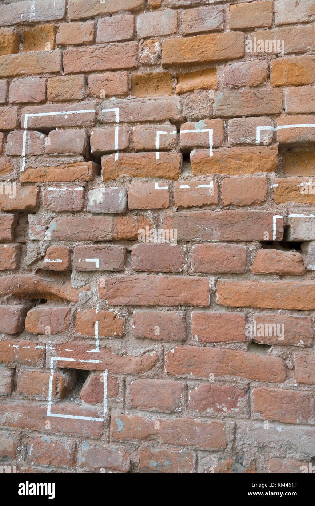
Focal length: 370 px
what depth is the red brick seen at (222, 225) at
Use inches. Estimated at 30.3in.
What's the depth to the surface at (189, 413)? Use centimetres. Approximately 75.8cm.
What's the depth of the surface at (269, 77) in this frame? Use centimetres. 78.1cm or so.
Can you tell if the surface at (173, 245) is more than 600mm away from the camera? Yes.
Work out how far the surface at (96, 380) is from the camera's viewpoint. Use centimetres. Close to 79.5cm.
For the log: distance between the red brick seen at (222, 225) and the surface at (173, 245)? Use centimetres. About 10.9cm, straight-line.
